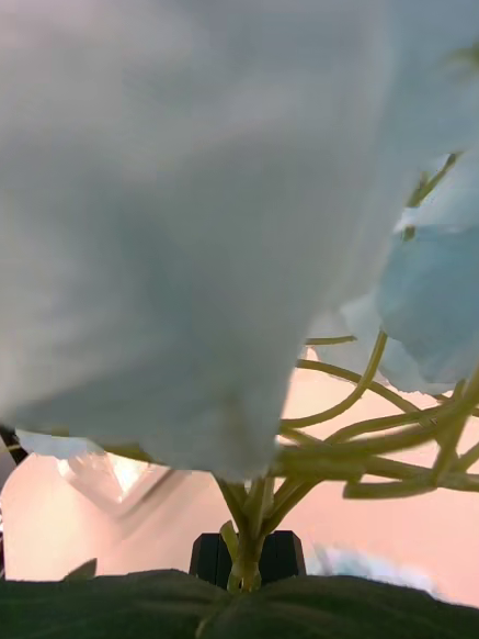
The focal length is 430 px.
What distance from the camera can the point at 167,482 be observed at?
63.7 cm

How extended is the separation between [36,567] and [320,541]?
1.581 feet

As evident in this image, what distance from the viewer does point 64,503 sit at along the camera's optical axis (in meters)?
0.741

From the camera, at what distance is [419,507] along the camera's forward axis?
1.363 ft

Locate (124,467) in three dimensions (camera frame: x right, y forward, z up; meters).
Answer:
(-0.192, 0.710, -0.246)

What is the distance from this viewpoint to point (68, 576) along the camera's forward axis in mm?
606

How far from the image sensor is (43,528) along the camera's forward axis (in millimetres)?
723

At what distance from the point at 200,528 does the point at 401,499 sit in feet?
0.838

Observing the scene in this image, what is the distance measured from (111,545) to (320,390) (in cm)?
37.3

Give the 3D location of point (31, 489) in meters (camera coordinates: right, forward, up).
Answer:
(-0.412, 0.836, -0.335)

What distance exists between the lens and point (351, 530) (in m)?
0.435

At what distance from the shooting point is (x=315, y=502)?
48.0cm

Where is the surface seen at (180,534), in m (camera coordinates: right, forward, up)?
(-0.077, 0.552, -0.280)

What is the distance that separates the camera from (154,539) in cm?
57.1

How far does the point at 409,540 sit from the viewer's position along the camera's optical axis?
0.398 m

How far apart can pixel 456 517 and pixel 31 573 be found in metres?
0.626
